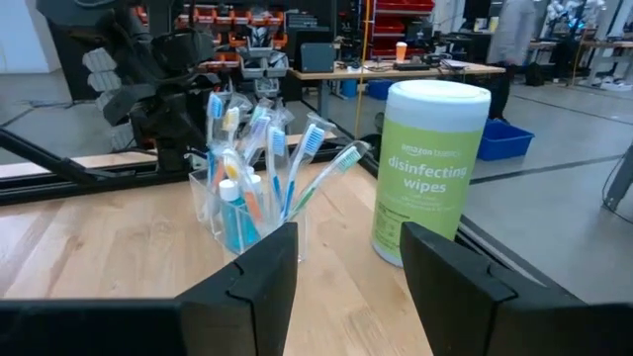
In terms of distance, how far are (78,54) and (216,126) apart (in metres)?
4.219

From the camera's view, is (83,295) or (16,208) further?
(16,208)

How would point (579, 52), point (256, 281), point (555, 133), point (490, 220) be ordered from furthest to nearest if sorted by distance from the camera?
point (579, 52), point (555, 133), point (490, 220), point (256, 281)

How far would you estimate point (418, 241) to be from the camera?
3.51 inches

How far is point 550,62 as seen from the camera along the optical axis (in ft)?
17.976

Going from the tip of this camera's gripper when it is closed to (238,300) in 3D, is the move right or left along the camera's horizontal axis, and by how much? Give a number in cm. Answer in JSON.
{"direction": "left", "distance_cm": 2.5}

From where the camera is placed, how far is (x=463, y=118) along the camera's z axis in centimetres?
30.3

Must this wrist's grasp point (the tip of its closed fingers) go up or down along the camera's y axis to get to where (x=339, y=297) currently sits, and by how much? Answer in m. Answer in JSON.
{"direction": "down", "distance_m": 0.113}

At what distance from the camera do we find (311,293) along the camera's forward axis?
0.360 metres

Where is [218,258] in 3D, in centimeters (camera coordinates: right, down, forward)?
(-12.8, 10.1, 41.0)

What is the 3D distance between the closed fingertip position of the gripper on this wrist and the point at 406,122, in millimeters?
241

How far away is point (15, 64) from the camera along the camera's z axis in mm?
4243

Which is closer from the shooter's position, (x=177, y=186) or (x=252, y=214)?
(x=252, y=214)

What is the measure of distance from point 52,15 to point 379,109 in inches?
155.56

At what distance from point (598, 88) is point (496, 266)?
7.417m

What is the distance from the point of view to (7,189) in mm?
522

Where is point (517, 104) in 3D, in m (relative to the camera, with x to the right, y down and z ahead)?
(3.002, -1.133, 4.756)

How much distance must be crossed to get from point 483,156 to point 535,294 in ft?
10.577

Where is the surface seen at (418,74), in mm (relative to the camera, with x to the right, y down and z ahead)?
(777, -809, 2451)

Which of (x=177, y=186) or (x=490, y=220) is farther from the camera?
(x=490, y=220)

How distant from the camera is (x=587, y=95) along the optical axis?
17.271 ft

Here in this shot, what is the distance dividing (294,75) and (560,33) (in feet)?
17.616

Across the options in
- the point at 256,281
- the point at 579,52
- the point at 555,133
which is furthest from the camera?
the point at 579,52

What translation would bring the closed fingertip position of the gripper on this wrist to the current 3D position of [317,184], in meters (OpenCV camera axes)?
(-0.011, -0.013, 0.249)

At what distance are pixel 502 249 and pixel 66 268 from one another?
1.956m

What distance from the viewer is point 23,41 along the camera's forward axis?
13.652 ft

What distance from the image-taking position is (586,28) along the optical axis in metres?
5.013
